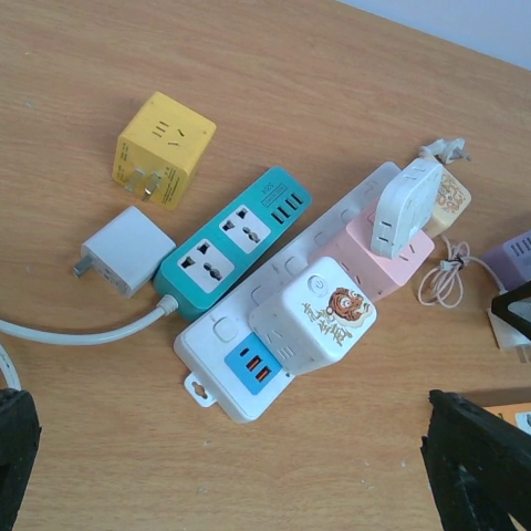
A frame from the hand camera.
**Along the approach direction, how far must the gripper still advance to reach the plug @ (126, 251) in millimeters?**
214 millimeters

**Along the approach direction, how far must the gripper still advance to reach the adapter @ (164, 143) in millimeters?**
260 millimeters

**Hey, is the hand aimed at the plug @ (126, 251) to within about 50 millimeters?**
No

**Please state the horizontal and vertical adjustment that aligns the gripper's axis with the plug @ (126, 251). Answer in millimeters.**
Left by 76 millimeters, then down by 58 millimeters

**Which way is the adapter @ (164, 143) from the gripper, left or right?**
Left

